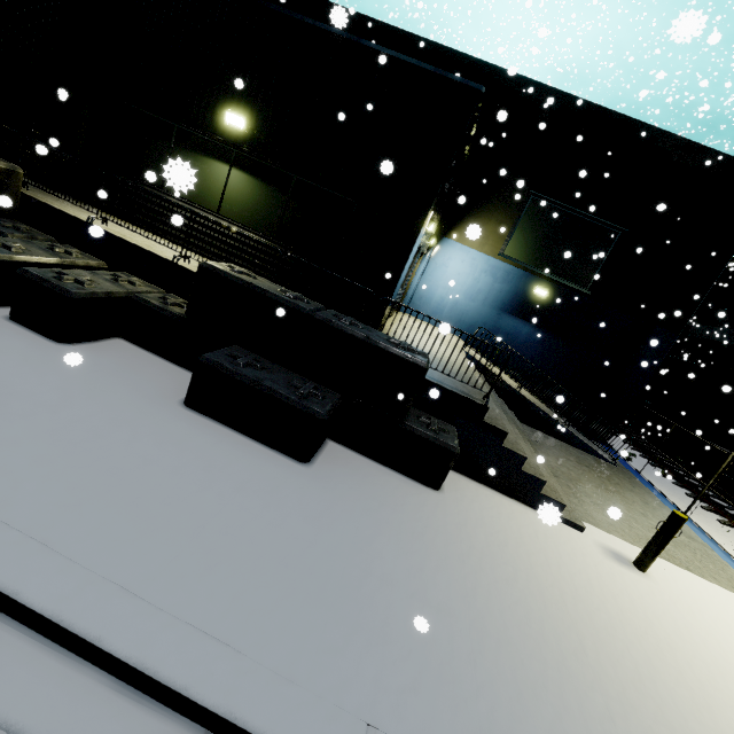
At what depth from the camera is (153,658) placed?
7.76 ft

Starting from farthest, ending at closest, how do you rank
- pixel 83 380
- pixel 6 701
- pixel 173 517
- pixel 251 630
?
pixel 83 380
pixel 173 517
pixel 251 630
pixel 6 701

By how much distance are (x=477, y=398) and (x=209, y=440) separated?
4.53 meters

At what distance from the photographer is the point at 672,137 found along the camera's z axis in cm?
1245

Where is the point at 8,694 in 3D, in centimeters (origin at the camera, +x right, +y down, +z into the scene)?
(-208, 190, 212)

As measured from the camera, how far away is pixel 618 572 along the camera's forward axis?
19.1 feet

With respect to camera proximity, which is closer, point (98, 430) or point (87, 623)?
point (87, 623)

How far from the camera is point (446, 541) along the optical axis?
477 cm

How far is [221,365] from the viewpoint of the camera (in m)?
5.01

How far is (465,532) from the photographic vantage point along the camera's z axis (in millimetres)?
5121

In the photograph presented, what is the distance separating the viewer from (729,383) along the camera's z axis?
18109mm

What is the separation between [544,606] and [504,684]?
1.48 meters

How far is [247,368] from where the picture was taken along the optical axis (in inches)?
205

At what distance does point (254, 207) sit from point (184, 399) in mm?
5045

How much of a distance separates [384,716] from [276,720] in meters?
0.79

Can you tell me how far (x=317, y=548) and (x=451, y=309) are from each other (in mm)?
13509

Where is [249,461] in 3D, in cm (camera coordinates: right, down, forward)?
(-148, 119, 463)

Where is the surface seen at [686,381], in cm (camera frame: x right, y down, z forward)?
(1815, 81, 2086)

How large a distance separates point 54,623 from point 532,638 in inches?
166

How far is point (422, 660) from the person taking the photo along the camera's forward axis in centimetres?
314

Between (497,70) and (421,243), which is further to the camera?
(497,70)

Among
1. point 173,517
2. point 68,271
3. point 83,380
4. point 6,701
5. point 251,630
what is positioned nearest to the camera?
point 6,701

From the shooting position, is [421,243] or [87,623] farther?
[421,243]
